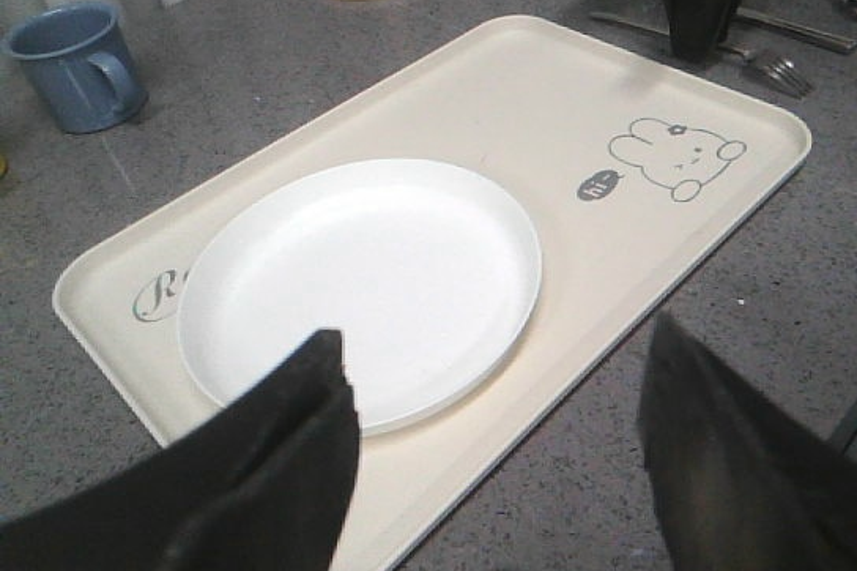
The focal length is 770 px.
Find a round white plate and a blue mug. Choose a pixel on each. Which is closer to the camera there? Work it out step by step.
Round white plate: at (407, 254), depth ≈ 42.5 cm
Blue mug: at (71, 52), depth ≈ 51.6 cm
Compare the depths: 42.5 < 51.6
Answer: round white plate
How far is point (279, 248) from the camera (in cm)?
43.9
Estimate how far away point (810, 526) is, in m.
0.07
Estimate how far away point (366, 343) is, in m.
0.38
